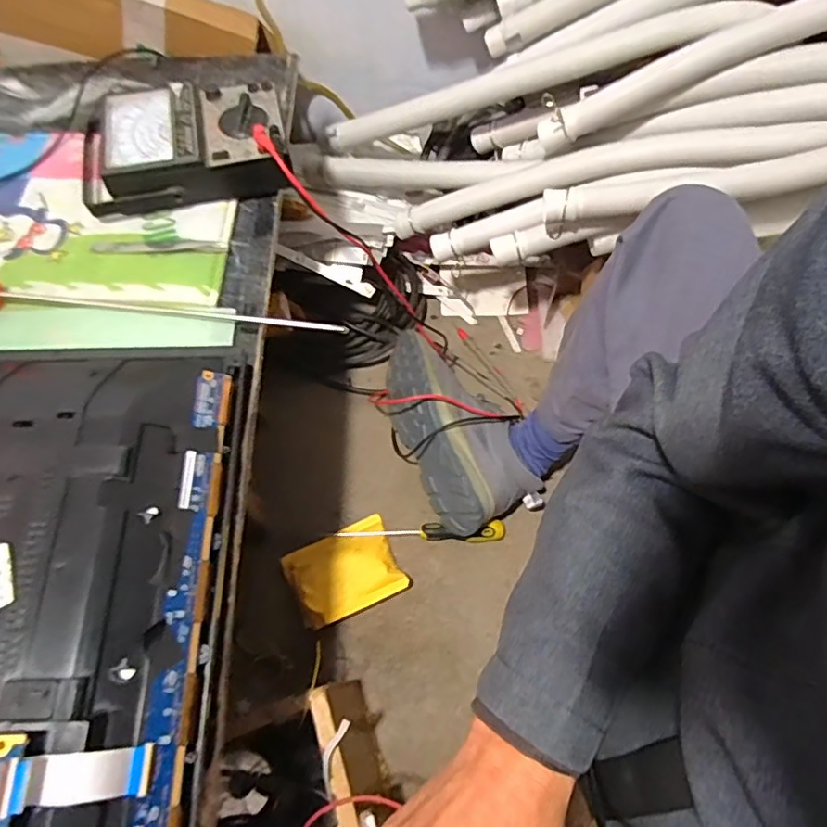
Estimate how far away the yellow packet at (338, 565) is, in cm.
67.8
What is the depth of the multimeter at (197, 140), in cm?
54.3
